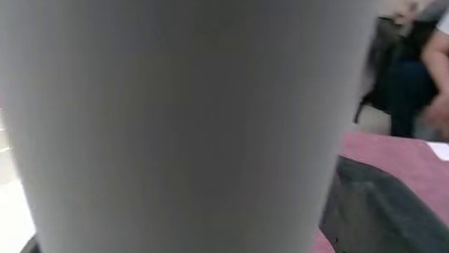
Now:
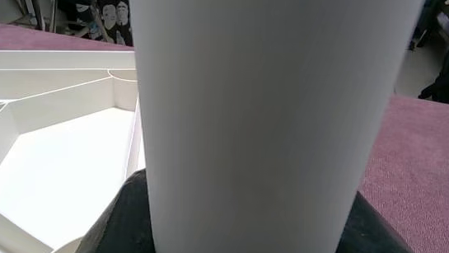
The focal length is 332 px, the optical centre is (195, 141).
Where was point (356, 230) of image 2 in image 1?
on the gripper
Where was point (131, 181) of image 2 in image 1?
on the gripper
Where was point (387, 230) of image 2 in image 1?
on the gripper
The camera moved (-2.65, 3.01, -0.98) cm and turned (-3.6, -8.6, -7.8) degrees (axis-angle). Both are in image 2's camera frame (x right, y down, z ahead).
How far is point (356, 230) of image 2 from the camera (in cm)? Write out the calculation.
In image 1: it moves with the camera, so can't triangulate
Depth by eye ≈ 6.1 cm
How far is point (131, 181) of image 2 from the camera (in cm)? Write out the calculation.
In image 1: it moves with the camera, so can't triangulate
Depth by eye ≈ 7.6 cm
